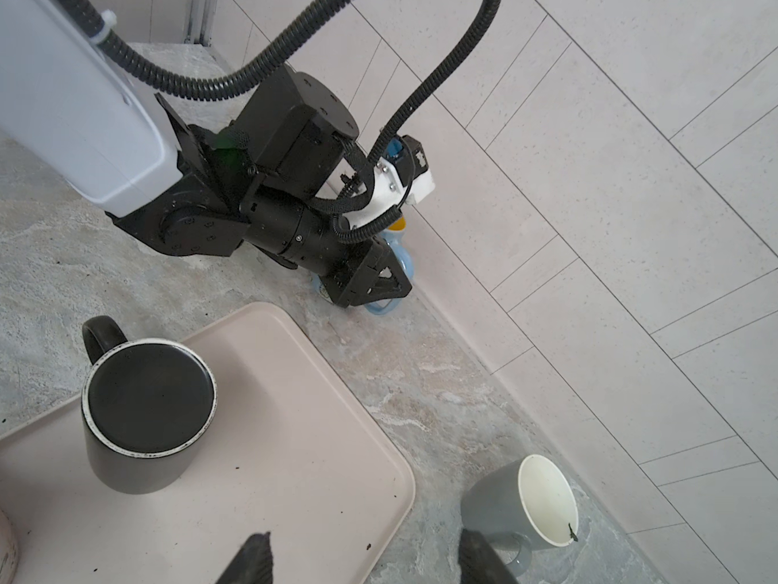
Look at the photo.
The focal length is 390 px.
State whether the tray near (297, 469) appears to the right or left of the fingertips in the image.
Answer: left
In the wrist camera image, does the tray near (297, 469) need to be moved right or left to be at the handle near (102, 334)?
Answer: left
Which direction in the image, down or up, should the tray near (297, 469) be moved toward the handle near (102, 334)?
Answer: up
